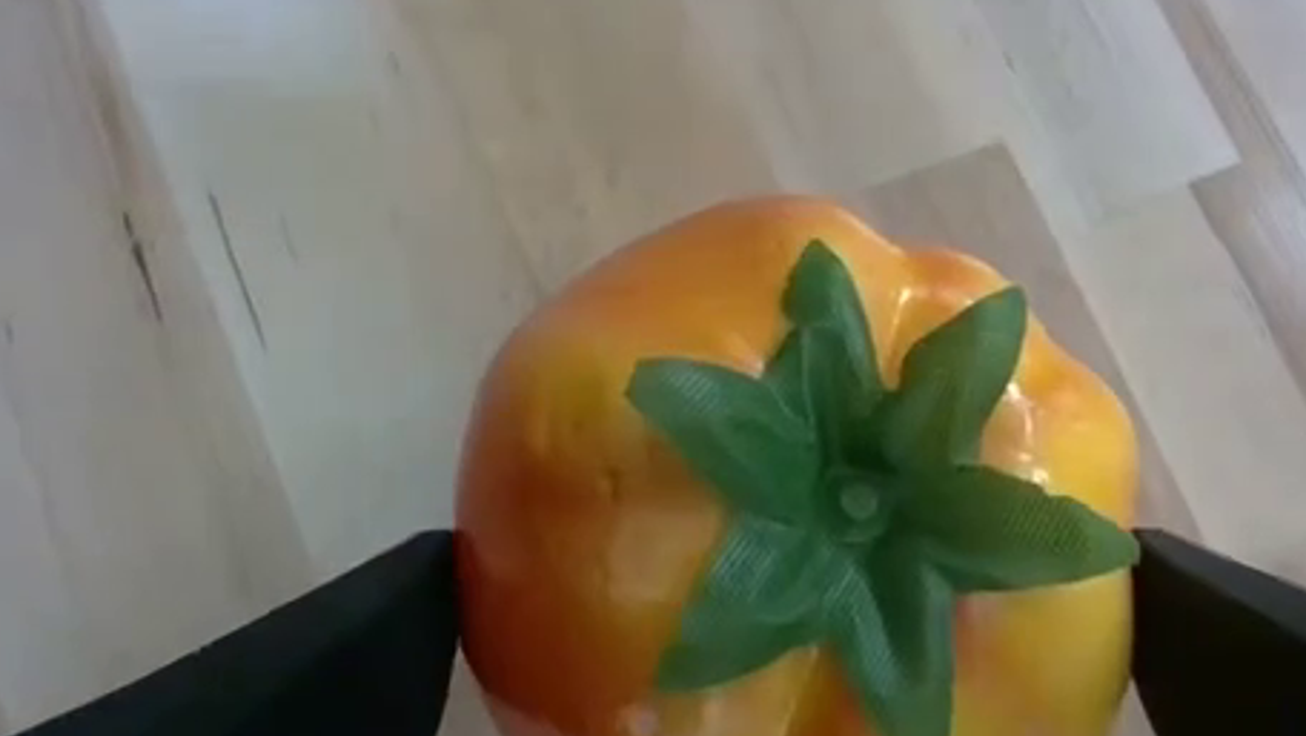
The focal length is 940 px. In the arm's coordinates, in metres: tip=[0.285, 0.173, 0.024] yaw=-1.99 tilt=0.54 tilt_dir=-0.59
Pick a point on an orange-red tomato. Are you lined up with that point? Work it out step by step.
Orange-red tomato: pixel (800, 534)
Where the gripper would land: (815, 583)
Offset right in the image ≈ -0.006 m
Offset up in the image ≈ 0.004 m
Image right, in the arm's axes = (cos(yaw), sin(yaw)) = (cos(-1.99), sin(-1.99)) = (-0.407, -0.913)
Image up, in the arm's axes = (-sin(yaw), cos(yaw)) = (0.913, -0.407)
Move = offset right × image right + offset up × image up = -0.006 × (-0.407, -0.913) + 0.004 × (0.913, -0.407) = (0.006, 0.004) m
Target = tip + move = (0.285, 0.173) + (0.006, 0.004) = (0.291, 0.177) m
Distance to move = √(0.006² + 0.004²) = 0.007 m
Lined up (within 0.02 m)? 0.007 < 0.02, so yes
